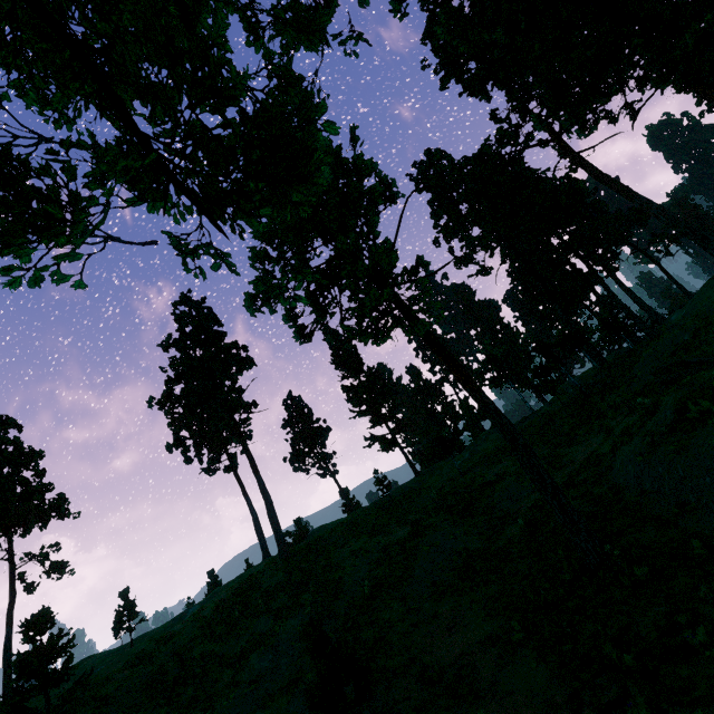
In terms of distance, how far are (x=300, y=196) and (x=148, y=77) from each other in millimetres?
1502

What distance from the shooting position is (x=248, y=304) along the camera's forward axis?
1313cm

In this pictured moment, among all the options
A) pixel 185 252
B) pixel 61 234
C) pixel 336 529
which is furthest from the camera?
pixel 336 529

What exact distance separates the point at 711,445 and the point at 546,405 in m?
31.5

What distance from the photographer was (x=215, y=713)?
45.7 feet

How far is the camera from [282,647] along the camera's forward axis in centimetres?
1563

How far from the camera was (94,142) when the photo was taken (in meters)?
4.12

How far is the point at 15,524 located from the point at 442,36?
162 ft

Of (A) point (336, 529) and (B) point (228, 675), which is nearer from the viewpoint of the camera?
(B) point (228, 675)

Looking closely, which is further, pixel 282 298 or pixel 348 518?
pixel 348 518

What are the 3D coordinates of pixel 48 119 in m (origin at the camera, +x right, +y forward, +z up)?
(-5.84, 6.76, 4.49)

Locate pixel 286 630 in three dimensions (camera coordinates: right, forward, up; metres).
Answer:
(-3.26, 16.45, -12.62)

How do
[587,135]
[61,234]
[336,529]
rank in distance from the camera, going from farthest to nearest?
1. [336,529]
2. [587,135]
3. [61,234]

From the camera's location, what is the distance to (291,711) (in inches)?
482

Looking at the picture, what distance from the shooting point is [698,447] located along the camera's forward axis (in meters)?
9.94

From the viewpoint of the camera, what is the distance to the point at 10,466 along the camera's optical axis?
1240 inches

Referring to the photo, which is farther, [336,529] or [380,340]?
[336,529]

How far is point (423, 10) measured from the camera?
33.2 meters

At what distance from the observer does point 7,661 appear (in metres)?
27.0

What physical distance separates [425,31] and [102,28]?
4387 centimetres

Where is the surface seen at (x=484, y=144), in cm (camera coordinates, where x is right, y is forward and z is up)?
(1133, 3167, 1885)

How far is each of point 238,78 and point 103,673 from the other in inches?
1554

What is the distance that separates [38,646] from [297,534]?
99.0ft
